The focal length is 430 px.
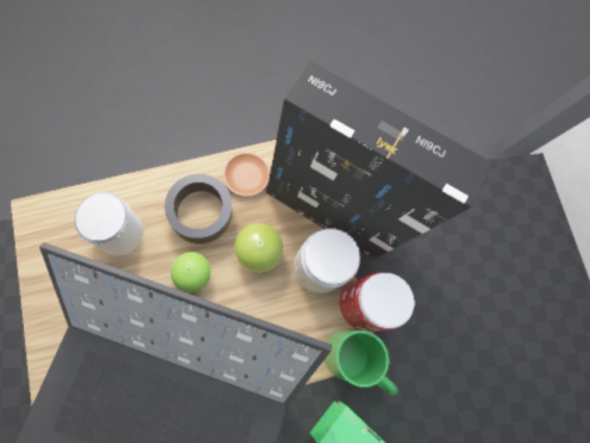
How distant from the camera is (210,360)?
588mm

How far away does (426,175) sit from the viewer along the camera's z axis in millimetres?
427

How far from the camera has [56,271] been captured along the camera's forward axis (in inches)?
19.73

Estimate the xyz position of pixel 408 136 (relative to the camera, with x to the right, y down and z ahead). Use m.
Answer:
(0.112, -0.085, 0.435)

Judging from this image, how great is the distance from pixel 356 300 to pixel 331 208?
0.432ft

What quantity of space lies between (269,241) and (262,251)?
18mm

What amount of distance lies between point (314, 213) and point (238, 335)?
9.79 inches

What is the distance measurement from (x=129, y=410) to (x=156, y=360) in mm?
73

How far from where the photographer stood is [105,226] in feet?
1.887

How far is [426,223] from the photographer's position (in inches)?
19.92

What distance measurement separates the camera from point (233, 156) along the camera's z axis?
723 mm

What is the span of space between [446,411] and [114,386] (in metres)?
0.490

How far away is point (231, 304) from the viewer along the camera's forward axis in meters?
0.680

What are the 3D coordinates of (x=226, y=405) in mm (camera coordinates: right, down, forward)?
(-100, 264, 632)

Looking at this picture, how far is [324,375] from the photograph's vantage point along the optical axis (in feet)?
2.208

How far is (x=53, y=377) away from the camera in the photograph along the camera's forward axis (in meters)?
0.611

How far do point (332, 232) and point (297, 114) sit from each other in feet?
0.708

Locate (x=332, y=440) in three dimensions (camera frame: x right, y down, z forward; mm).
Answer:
(48, 285, 588)
